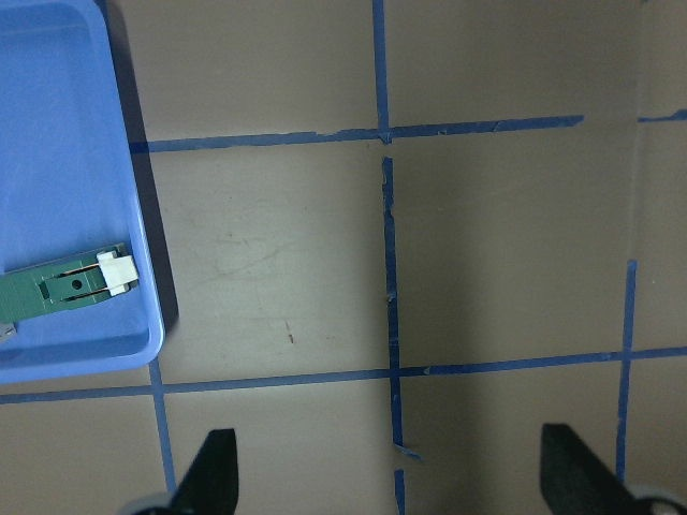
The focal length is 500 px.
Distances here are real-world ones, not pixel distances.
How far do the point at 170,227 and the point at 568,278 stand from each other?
15.36 inches

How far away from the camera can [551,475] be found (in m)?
0.138

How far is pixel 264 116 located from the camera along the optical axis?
0.452 metres

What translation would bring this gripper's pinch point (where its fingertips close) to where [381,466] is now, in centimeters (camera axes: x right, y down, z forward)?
(2.5, 16.3, 37.0)

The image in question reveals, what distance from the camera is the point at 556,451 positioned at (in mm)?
134

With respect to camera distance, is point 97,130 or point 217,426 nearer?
point 97,130

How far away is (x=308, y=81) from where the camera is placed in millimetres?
446

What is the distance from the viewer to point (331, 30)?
0.438 m

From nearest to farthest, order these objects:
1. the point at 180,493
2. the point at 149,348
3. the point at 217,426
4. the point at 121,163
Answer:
1. the point at 180,493
2. the point at 121,163
3. the point at 149,348
4. the point at 217,426

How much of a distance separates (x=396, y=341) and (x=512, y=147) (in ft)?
0.714

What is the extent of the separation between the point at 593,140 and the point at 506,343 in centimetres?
21.3

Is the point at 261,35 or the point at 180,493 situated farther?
the point at 261,35

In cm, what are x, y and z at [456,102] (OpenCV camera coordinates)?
(10.1, -14.4, 45.5)

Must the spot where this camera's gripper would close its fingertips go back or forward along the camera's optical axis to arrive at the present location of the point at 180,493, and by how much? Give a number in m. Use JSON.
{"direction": "back", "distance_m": 0.048}

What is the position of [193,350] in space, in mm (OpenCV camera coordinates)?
(-152, 90, 496)

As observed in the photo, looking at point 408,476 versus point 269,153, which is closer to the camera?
point 269,153

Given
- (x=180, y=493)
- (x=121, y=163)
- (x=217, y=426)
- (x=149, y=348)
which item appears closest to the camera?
(x=180, y=493)

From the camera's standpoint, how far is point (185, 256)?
476 millimetres

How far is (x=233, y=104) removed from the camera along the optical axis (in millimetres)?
448

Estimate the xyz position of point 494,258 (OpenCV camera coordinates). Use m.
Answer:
(0.144, -0.002, 0.487)

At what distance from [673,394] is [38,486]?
0.678m

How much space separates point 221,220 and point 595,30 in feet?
1.252

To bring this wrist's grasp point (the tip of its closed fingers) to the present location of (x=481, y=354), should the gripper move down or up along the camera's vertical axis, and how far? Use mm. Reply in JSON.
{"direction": "down", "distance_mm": 39}

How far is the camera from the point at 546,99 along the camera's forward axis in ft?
1.499

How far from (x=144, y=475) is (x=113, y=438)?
5.2cm

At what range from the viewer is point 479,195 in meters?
0.473

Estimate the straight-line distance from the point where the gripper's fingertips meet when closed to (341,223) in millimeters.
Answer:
328
